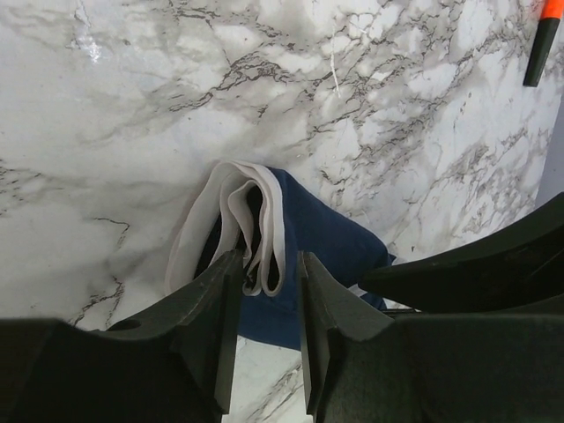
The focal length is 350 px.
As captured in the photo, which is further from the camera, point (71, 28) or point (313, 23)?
point (313, 23)

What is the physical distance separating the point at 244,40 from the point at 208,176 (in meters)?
0.064

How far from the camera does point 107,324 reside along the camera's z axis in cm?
14.9

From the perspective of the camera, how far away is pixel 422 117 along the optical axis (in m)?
0.280

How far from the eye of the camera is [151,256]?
0.154 metres

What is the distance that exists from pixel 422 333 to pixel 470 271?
0.590ft

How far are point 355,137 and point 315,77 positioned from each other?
5.4cm

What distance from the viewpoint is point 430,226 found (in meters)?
0.348

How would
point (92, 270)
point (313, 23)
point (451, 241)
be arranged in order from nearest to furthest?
point (92, 270), point (313, 23), point (451, 241)

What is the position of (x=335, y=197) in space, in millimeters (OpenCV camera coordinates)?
(34, -12, 231)

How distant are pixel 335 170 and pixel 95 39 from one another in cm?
14.7

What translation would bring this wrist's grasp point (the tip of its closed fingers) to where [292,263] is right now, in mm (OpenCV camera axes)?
(11, 7, 37)

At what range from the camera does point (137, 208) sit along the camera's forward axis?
0.144 m

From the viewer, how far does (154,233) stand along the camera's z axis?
0.499 feet

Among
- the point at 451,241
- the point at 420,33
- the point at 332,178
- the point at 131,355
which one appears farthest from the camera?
the point at 451,241

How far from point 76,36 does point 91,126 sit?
2.9cm

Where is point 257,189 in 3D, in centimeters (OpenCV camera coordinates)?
(-1.3, -1.2, 16.3)

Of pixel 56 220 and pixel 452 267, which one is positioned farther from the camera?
pixel 452 267

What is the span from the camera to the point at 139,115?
135 mm

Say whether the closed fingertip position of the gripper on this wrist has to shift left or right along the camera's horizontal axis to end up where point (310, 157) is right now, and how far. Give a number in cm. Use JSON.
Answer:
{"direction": "right", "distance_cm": 2.2}

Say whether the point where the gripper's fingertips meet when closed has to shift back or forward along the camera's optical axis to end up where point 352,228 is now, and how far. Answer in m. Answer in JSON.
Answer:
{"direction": "forward", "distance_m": 0.083}

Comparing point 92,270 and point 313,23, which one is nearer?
point 92,270

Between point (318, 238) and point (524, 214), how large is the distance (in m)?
0.573

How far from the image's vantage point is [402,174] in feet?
0.928

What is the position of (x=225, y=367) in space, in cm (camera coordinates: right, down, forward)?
(-2.1, 5.2, 11.9)

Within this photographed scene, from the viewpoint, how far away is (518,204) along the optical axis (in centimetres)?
56.3

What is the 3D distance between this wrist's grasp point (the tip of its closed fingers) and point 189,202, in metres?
0.046
